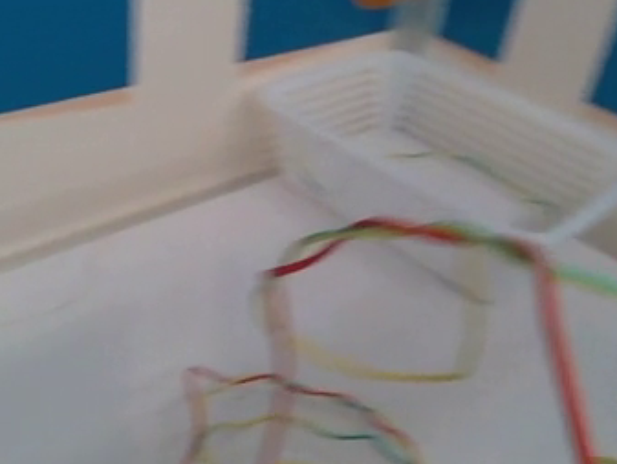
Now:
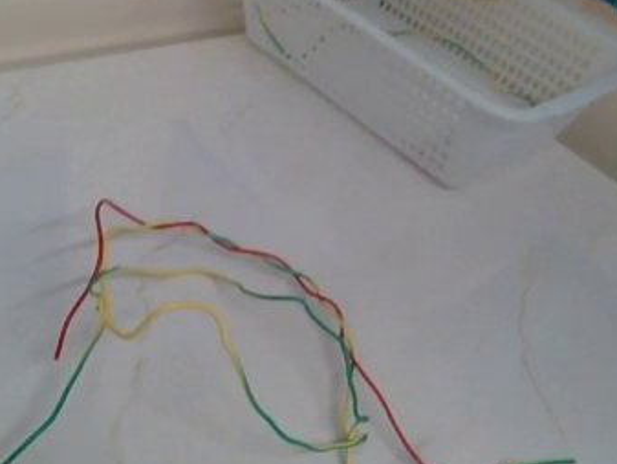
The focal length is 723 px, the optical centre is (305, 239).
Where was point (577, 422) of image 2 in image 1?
out of view
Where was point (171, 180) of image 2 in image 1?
[239, 331]
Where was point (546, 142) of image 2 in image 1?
[568, 243]
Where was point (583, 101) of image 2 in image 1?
[598, 215]
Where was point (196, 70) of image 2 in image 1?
[244, 218]
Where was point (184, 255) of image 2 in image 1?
[261, 403]
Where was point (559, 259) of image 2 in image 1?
[597, 360]
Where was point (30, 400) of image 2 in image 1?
out of view
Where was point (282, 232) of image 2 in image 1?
[344, 368]
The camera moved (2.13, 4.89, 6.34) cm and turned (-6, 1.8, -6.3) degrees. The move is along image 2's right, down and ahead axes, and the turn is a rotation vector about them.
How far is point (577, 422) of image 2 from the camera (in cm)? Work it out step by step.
Match in image 1: out of view, so can't triangulate
Depth: about 45.4 cm
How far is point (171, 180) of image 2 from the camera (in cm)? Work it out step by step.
Match in image 1: (239, 331)
Lens distortion: small
Corrected for the turn = (239, 331) rotated by (6, -1.8, 6.3) degrees = (211, 246)
Parallax in y = 246 - 180 = 66 px
Pixels from centre = 246 - 239 = 7 px
Depth = (focal length * move down - pixels from centre * move ahead) / parallax = (723 * 4.89 - 7 * 6.34) / 66 = (3535.47 - 44.38) / 66 = 3491.09 / 66 = 52.9 cm
